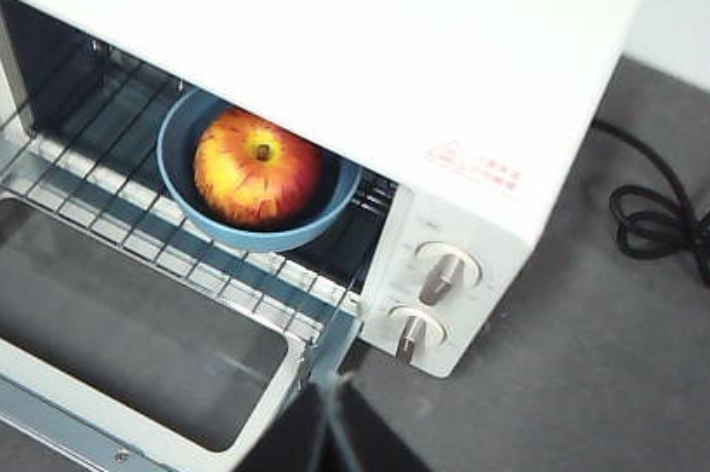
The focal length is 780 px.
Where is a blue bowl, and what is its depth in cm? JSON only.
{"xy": [197, 110], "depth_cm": 46.4}
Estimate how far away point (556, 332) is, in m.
0.577
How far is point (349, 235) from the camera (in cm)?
52.9
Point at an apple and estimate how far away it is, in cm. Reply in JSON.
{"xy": [257, 174], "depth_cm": 43.5}
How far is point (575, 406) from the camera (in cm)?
54.8
